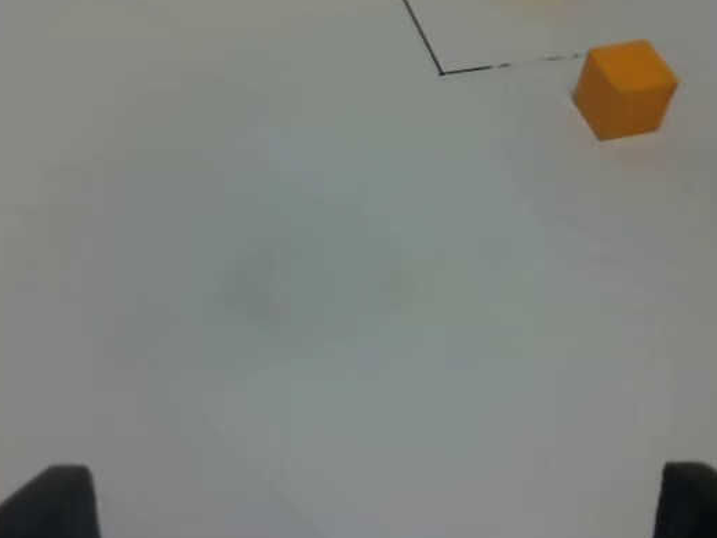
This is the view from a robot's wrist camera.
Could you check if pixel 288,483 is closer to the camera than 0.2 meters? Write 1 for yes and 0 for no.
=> 0
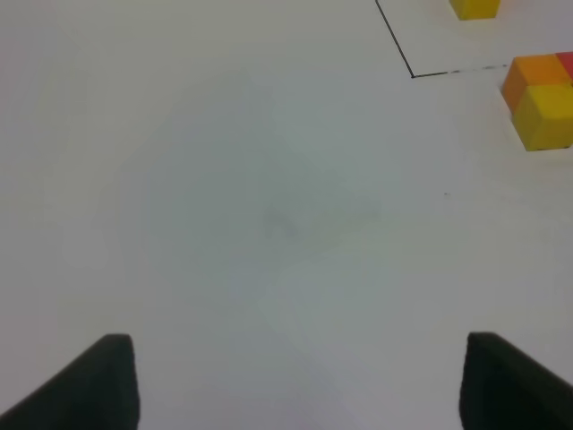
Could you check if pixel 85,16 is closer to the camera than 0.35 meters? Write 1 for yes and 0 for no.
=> 0
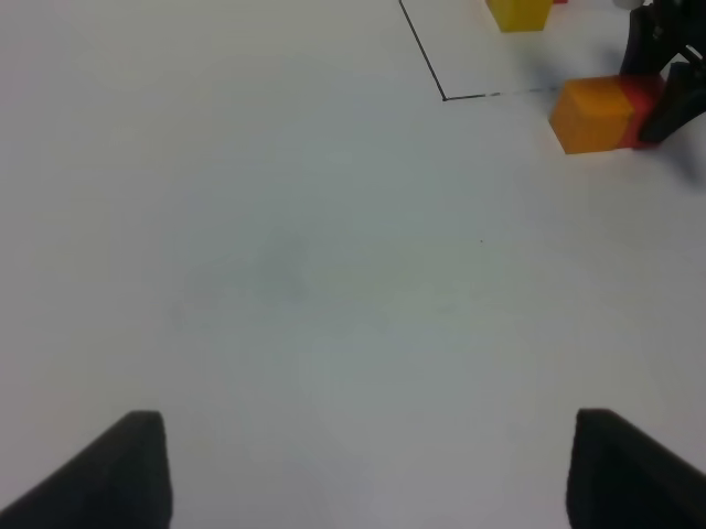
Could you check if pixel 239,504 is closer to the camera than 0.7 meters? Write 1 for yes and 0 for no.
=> 1
